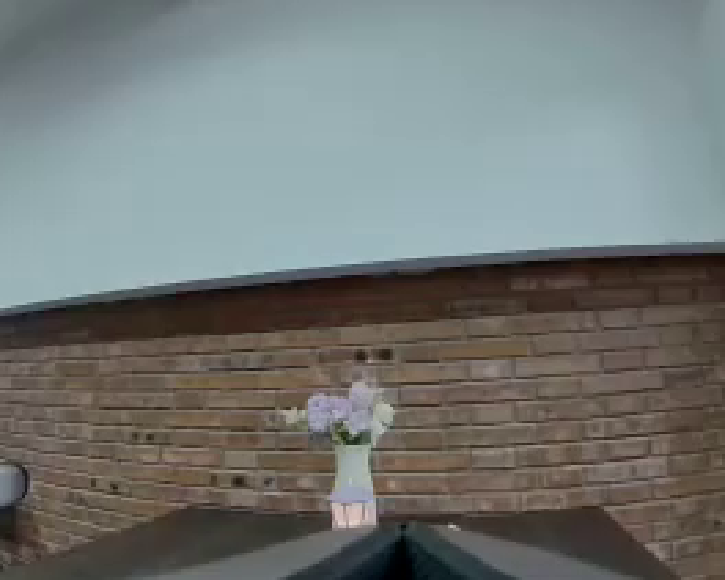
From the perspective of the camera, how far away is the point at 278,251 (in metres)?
1.129

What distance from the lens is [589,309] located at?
1006 millimetres

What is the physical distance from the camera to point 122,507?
1.220 metres

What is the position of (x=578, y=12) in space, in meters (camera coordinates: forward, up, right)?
(1.088, 0.896, 0.659)

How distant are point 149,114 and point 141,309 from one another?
71.6 centimetres

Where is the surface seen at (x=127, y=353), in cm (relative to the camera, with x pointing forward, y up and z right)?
(135.0, -20.9, -82.2)

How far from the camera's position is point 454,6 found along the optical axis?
3.936 feet

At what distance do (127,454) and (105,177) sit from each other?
0.986 m

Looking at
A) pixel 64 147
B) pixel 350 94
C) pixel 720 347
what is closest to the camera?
pixel 720 347

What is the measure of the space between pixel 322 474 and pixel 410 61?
1233 mm

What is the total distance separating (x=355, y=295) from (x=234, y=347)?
40.9 centimetres

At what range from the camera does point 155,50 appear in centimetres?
152.6

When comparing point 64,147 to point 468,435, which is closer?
point 468,435

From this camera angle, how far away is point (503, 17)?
114.4 centimetres

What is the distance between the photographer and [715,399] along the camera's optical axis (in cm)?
85.2

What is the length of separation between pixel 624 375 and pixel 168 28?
6.845 ft

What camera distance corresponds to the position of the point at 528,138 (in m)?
1.025

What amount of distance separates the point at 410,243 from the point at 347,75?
0.604 m

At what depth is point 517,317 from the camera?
1051 millimetres

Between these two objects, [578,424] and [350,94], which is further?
[350,94]

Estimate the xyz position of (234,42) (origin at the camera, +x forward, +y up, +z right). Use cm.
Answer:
(140.1, 90.8, -47.8)

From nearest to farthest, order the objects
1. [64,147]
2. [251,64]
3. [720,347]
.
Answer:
[720,347] < [251,64] < [64,147]

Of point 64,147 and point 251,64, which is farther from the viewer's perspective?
point 64,147
